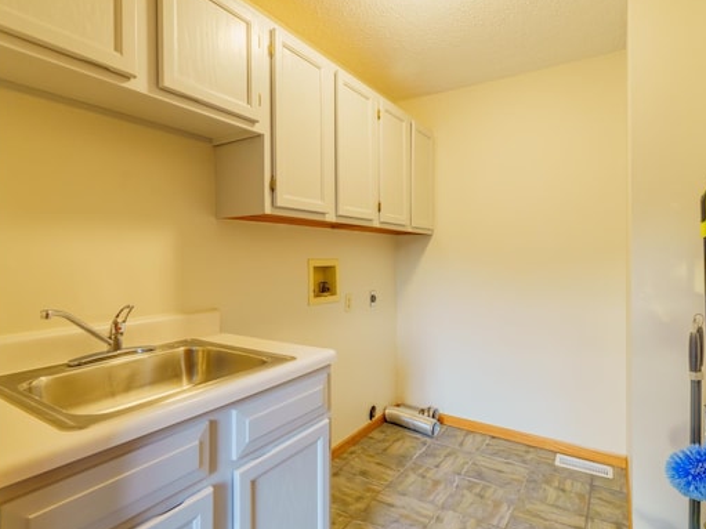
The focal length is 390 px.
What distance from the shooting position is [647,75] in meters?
1.44

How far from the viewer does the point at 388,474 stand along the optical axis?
2.25m

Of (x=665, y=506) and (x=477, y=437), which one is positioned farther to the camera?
(x=477, y=437)

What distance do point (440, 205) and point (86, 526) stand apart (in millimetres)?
2580

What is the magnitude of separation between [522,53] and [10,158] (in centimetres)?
249

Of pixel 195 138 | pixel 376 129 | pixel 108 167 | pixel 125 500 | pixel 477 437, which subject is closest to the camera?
pixel 125 500

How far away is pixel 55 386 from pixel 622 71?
308cm

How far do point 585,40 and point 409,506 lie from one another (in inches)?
105

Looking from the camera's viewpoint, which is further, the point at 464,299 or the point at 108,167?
the point at 464,299

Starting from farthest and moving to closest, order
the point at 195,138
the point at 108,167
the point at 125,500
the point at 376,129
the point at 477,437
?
the point at 477,437, the point at 376,129, the point at 195,138, the point at 108,167, the point at 125,500

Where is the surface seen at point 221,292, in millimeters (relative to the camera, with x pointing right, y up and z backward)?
(-603, -125, -1804)

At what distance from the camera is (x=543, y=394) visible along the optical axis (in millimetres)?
2539

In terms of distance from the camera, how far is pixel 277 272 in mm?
2073

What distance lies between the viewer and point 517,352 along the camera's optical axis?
2614 mm

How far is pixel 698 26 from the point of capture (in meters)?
1.35

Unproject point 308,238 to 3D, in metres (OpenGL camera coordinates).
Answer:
(-0.26, 0.16, -2.27)

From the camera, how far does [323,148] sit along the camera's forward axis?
185cm

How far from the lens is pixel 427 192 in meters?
2.78

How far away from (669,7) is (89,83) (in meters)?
2.01

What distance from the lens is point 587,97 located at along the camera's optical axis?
91.9 inches

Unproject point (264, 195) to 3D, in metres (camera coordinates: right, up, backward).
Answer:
(-0.36, 0.28, -1.57)

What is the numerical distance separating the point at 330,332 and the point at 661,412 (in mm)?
1637

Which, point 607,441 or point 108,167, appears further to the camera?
point 607,441
